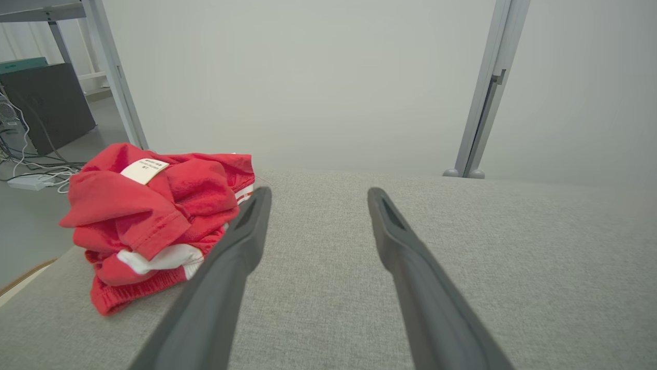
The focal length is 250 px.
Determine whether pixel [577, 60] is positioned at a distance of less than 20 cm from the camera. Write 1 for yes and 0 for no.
0

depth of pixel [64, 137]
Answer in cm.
139.1 cm

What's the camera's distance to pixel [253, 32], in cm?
59.9 cm

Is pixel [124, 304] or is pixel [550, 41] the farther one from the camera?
pixel [550, 41]

